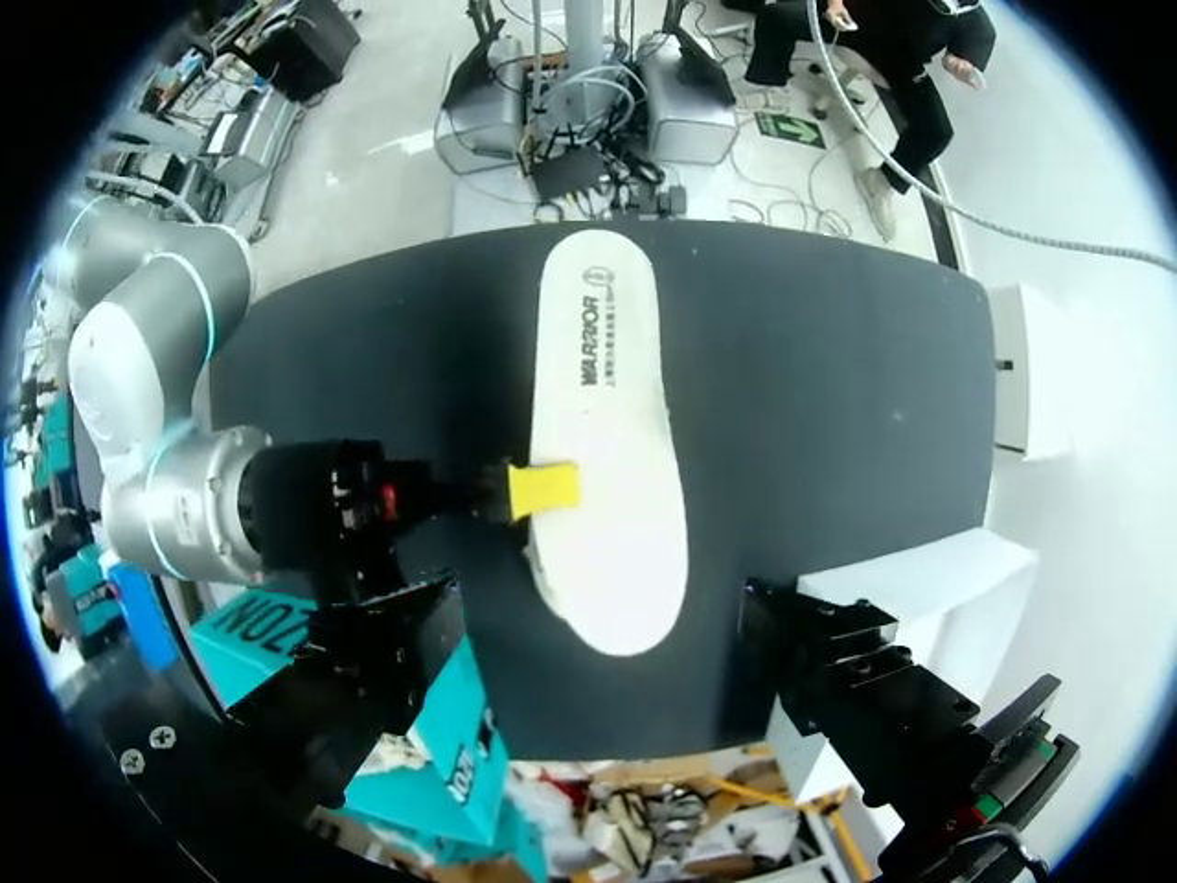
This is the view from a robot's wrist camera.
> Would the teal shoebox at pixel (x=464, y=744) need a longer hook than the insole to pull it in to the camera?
Yes.
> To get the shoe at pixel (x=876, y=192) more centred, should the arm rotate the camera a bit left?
No.
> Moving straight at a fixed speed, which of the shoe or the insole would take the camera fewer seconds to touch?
The insole.
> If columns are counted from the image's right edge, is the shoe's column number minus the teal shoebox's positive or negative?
Negative.
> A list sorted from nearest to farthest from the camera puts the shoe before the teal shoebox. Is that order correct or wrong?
Wrong.
